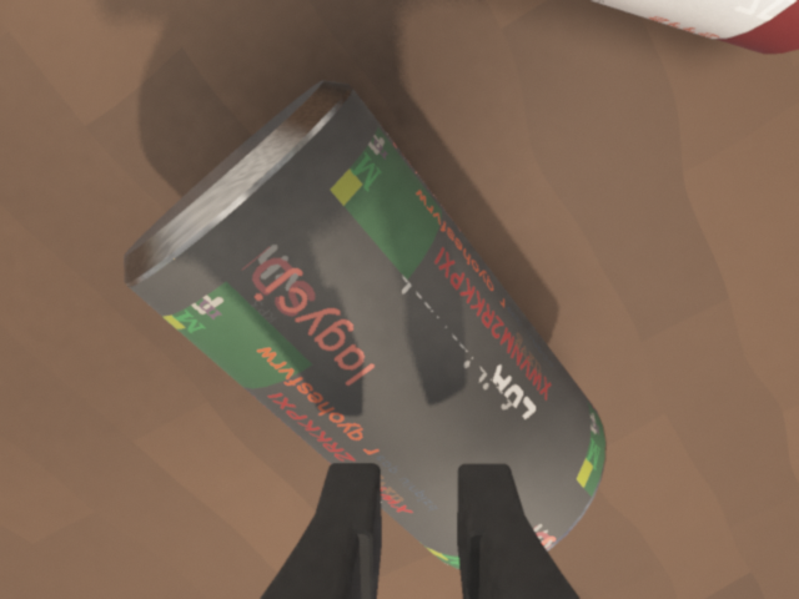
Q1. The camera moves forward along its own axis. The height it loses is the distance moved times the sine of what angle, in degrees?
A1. 63°

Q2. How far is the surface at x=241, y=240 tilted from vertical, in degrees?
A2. 85°

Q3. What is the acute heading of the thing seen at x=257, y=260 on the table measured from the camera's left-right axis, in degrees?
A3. 53°

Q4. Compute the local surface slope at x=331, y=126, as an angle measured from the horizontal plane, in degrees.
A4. 54°

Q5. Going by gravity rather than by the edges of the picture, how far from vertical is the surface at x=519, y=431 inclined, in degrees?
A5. 56°

